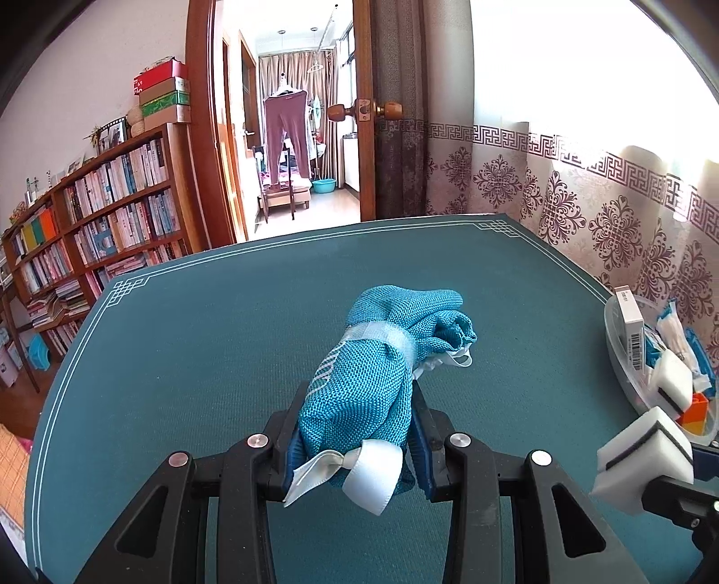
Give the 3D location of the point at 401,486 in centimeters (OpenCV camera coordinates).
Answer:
(1.4, 6.2, 8.6)

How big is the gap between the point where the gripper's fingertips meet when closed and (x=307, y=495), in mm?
80

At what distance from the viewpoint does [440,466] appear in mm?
70

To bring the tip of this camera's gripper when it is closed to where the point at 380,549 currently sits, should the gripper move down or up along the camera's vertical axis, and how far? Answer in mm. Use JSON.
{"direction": "down", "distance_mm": 94}

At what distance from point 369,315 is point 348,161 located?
4.139 m

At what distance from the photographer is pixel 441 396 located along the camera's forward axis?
19.4 centimetres

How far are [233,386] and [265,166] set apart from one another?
294.2cm

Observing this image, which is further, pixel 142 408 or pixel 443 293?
pixel 142 408

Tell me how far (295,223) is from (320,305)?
109.38 inches

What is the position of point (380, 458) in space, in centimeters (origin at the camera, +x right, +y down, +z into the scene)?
(0.5, 3.9, 6.9)

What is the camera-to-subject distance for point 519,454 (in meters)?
0.150

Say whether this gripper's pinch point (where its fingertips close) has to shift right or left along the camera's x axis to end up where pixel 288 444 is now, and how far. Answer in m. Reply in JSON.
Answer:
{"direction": "left", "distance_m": 0.022}

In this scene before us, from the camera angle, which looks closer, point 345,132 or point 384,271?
point 384,271

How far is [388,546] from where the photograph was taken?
114 mm

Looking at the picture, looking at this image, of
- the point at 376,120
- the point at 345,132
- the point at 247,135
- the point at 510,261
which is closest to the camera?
the point at 510,261

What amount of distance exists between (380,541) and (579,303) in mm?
343

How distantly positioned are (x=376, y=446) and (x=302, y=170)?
8.976ft

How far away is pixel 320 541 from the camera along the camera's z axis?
0.117m

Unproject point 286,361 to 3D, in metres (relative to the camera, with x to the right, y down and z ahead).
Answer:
(-0.062, 0.038, 0.221)

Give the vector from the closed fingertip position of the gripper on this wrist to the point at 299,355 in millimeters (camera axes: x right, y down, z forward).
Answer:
(-52, -2, 96)

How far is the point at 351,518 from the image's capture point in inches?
5.06

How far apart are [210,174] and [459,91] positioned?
44.68 inches

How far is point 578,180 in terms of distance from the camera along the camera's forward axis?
0.317 meters

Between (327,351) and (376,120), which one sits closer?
(327,351)

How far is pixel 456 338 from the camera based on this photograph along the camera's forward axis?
12.0 centimetres

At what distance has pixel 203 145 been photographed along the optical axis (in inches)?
38.04

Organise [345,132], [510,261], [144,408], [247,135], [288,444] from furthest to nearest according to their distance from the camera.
[345,132], [247,135], [510,261], [144,408], [288,444]
